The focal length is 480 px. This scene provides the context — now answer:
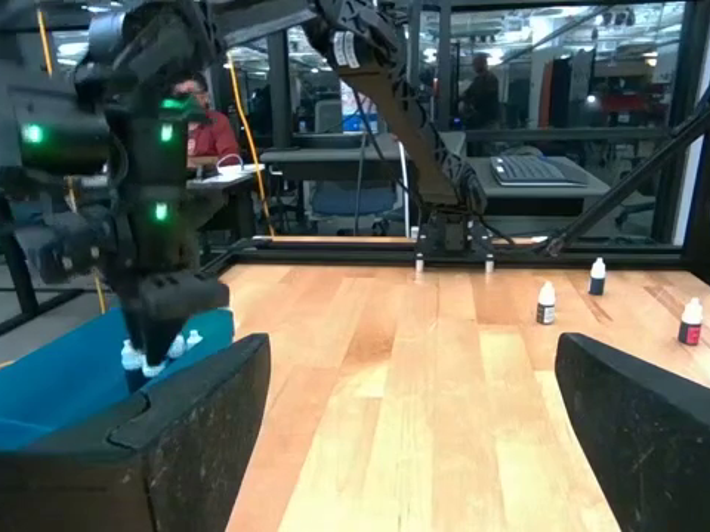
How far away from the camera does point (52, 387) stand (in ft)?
1.37

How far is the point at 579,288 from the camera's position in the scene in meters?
0.64

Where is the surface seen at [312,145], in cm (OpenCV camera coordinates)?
(-10.6, -30.8, 123.2)

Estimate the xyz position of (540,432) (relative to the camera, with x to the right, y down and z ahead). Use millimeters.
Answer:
(146, 131, 368)

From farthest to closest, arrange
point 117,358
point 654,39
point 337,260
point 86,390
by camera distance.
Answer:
point 654,39, point 337,260, point 117,358, point 86,390

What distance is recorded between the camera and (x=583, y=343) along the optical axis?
3.77 inches

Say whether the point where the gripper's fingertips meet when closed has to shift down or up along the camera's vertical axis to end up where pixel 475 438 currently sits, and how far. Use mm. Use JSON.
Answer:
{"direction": "down", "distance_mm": 114}

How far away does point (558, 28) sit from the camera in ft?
8.68

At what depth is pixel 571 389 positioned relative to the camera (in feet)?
0.32

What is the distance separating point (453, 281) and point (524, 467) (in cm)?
37.5

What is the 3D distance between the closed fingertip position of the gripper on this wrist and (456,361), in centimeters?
38.6

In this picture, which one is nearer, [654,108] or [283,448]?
[283,448]

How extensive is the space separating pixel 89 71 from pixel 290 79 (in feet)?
2.82

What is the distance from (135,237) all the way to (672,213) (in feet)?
2.85

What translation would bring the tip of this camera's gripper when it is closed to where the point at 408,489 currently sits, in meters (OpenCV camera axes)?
(0.022, 0.131, 0.210)

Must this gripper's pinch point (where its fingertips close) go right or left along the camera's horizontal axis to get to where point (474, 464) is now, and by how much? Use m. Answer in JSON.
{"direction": "right", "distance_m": 0.071}

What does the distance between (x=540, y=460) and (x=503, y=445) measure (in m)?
0.03

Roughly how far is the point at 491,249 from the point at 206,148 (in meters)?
1.84

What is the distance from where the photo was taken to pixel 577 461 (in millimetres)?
334

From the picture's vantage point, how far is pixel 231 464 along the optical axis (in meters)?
0.09

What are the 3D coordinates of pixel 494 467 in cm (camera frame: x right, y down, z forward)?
(10.0, 14.4, 33.4)

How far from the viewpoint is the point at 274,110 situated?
1140 millimetres

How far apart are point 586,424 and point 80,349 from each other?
0.47 metres

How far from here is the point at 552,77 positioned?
2.69 meters

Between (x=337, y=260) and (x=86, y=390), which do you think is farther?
(x=337, y=260)

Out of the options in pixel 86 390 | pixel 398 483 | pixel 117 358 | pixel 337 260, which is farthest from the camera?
pixel 337 260
